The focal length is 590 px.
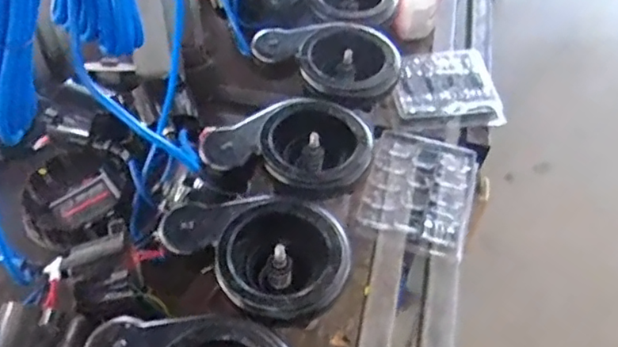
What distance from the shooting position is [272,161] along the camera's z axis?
567mm

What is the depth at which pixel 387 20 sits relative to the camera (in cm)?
73.8

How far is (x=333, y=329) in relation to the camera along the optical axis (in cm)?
66.2

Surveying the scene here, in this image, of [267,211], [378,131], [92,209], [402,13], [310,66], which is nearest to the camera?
[267,211]

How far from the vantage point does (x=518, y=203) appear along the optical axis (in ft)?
5.903

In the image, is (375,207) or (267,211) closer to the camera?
(267,211)

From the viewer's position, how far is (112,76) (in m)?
0.835

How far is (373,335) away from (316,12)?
402mm

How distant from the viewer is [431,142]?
31.83 inches

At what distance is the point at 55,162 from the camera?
756 millimetres

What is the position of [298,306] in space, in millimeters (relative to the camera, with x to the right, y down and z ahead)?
(-9, 108, 477)

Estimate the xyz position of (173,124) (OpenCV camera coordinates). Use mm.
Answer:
(-169, -61, 732)

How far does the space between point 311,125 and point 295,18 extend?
221 millimetres

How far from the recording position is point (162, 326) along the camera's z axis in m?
0.466

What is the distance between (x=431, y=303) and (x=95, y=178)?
1.464ft

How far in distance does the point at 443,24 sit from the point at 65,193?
0.634 metres

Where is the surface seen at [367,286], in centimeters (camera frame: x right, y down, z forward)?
(6.8, 13.2, 68.8)

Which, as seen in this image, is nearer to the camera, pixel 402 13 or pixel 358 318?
pixel 358 318

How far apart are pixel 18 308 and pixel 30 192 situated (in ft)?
0.667

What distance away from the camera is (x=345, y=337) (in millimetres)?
653

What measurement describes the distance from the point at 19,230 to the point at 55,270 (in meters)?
0.136

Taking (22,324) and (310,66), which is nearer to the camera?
(22,324)

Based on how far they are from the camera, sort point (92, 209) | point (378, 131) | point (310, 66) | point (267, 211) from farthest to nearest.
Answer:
point (378, 131) > point (92, 209) > point (310, 66) > point (267, 211)
